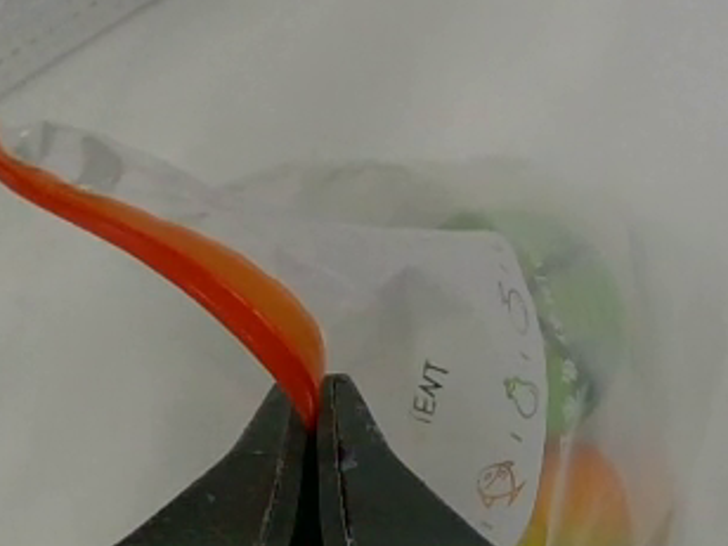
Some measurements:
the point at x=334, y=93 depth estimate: 43.5 cm
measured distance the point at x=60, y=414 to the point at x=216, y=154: 13.6 cm
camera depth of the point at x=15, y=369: 40.3 cm
